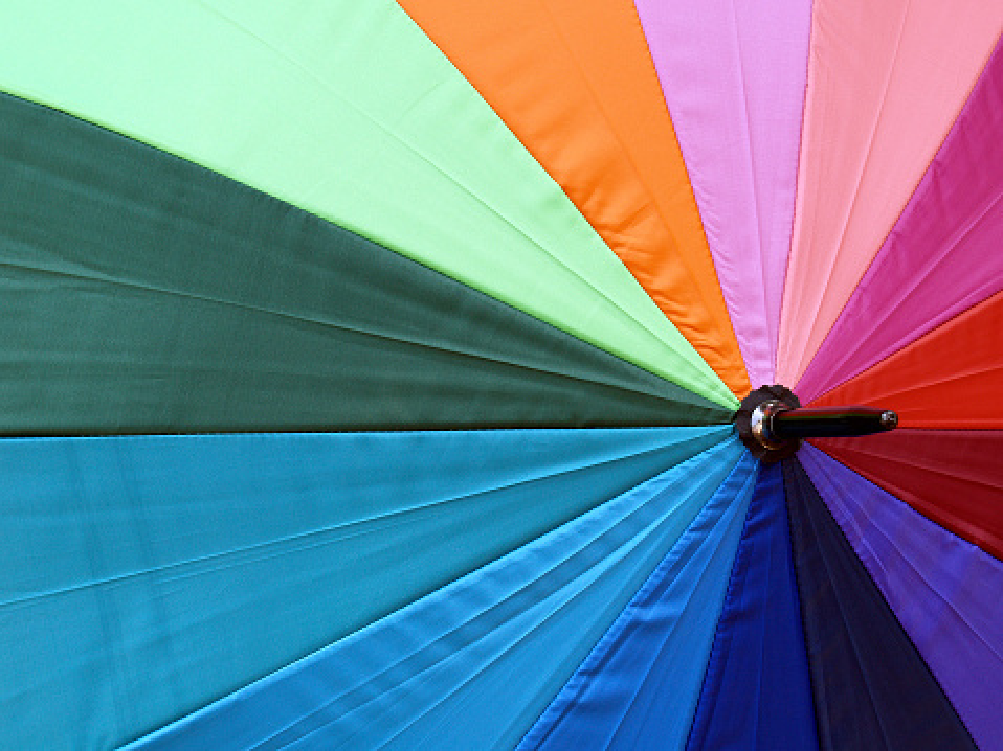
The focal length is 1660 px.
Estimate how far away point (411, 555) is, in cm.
58.6
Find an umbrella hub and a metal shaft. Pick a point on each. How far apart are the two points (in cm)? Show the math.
Umbrella hub: at (798, 423), depth ≈ 62.0 cm
Metal shaft: at (830, 421), depth ≈ 60.9 cm
Difference in the image plane ≈ 1.0 cm
Depth difference = 62.0 - 60.9 = 1.1 cm
Distance = √(difference in the image plane² + depth difference²) = √(1.0² + 1.1²) = 1.5 cm
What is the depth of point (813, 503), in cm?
67.4
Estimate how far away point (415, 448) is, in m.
0.588
